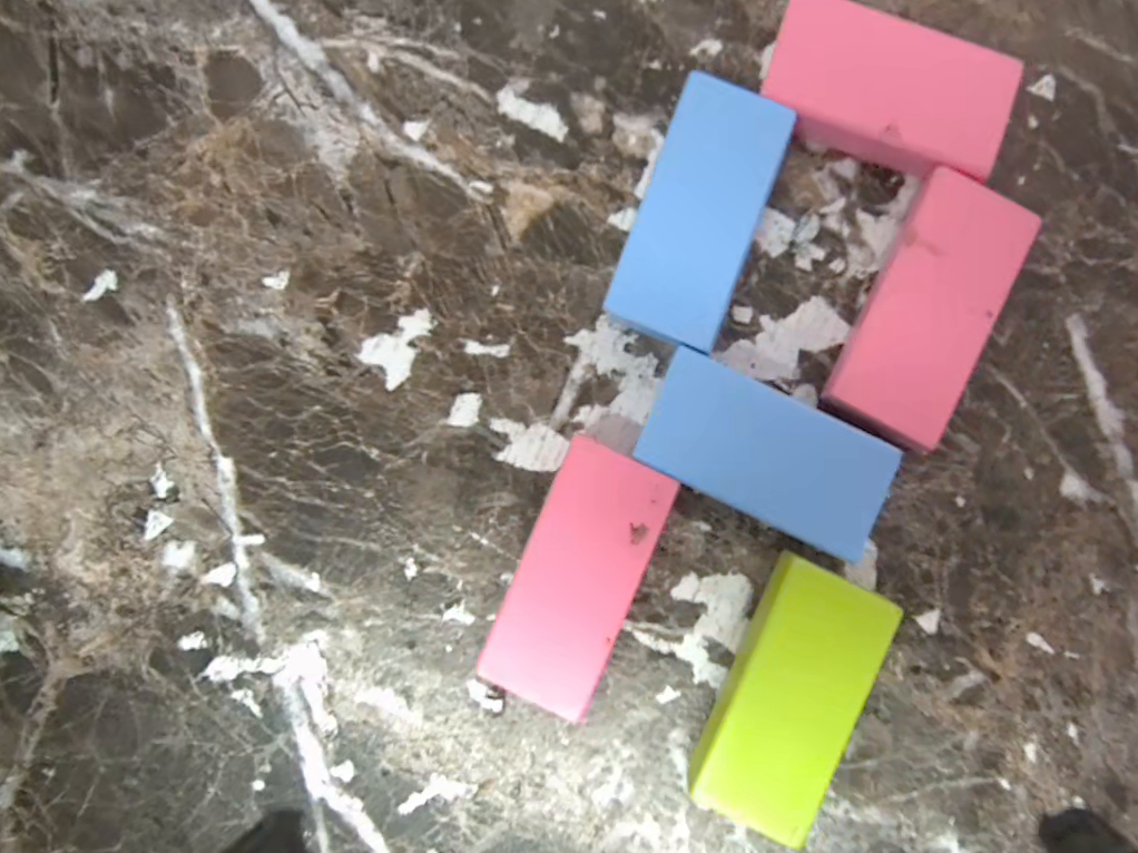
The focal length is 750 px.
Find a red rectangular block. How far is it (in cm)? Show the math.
Location: (901, 95)
Edge pixels: (774, 51), (1005, 131)
Span in pixels = sqrt((1005 - 774)**2 + (131 - 51)**2) = 244 px
Physical span ~ 6.0 cm
Distance from the camera = focal length * physical span / span in pixels = 750 * 6.0 / 244 = 18.4 cm
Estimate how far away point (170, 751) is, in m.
0.197
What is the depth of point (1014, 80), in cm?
18.5
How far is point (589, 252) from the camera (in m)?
0.200
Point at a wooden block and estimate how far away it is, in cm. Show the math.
Location: (812, 651)
Edge pixels: (738, 822), (843, 581)
Span in pixels = sqrt((843 - 738)**2 + (822 - 581)**2) = 263 px
Physical span ~ 5.9 cm
Distance from the camera = focal length * physical span / span in pixels = 750 * 5.9 / 263 = 16.8 cm
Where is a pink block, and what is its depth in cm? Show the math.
Location: (605, 512)
Edge pixels: (527, 699), (627, 458)
Span in pixels = sqrt((627 - 527)**2 + (699 - 458)**2) = 261 px
Physical span ~ 6.0 cm
Distance from the camera = focal length * physical span / span in pixels = 750 * 6.0 / 261 = 17.2 cm
